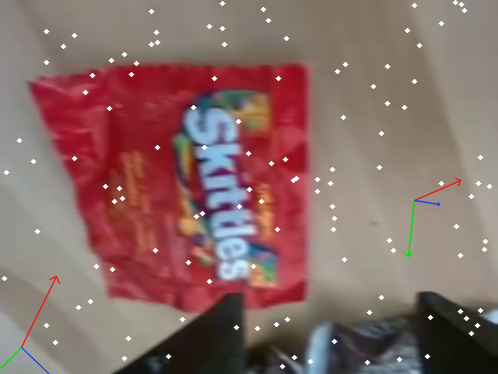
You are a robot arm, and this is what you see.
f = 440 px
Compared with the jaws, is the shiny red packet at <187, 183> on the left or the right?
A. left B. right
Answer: A
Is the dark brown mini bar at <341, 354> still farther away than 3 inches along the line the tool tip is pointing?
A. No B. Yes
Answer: A
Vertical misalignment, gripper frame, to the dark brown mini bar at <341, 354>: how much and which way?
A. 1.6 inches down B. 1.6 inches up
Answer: A
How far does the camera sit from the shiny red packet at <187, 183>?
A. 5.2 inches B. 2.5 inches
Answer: A
